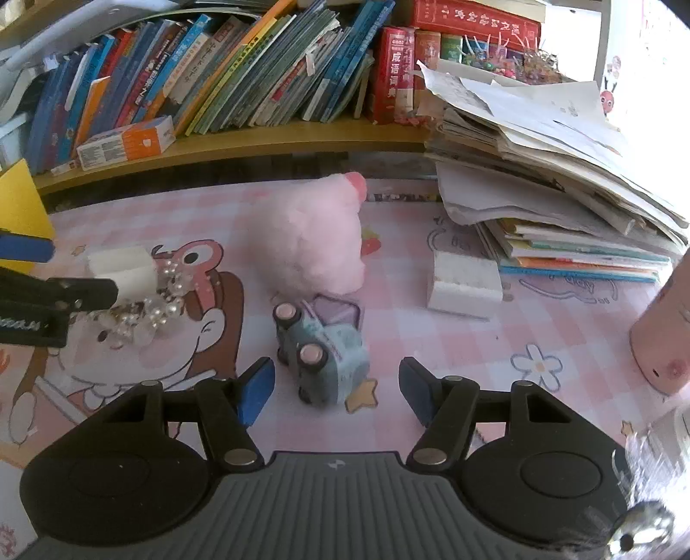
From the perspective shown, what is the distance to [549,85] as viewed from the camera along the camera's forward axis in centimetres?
29.2

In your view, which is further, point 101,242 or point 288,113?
point 288,113

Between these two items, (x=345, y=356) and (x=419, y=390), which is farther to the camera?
(x=345, y=356)

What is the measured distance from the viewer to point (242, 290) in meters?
0.23

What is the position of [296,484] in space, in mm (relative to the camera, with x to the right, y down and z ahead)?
(-6, 34, 47)

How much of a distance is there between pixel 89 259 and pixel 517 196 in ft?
1.08

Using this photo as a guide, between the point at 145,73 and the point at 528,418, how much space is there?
506mm

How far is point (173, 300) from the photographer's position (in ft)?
0.67

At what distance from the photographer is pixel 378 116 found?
15.52 inches

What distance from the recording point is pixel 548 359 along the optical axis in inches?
7.43

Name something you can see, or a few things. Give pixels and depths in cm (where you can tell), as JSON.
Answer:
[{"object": "small grey-blue toy car", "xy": [321, 344], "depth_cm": 15.2}, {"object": "white block", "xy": [464, 284], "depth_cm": 20.4}, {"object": "pink cup", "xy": [664, 327]}, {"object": "pink plush toy", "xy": [311, 241], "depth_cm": 18.1}]

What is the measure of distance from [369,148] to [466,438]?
1.195 ft

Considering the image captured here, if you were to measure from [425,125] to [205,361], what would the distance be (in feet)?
1.32

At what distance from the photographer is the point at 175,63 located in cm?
31.1

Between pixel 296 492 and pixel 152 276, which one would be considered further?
pixel 152 276

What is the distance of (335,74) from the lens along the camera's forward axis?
35.6cm

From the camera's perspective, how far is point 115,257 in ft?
0.65

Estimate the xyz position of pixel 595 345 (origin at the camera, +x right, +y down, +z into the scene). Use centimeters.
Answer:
(21.2, 4.8, 19.3)
